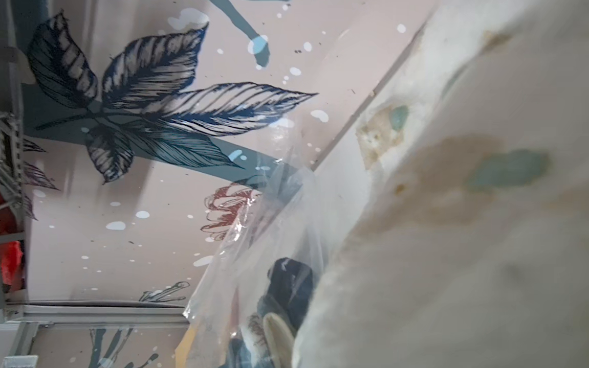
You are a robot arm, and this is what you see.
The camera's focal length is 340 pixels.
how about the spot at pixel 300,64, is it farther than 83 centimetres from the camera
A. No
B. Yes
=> A
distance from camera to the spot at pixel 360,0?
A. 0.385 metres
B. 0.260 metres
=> A
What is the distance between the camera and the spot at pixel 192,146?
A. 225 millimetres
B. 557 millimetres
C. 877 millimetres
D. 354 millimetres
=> B
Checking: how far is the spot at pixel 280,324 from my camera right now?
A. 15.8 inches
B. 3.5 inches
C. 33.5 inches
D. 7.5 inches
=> A
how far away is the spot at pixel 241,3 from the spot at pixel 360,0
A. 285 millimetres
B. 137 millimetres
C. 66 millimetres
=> B
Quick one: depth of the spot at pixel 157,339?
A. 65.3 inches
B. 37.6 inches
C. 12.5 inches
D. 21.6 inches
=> B
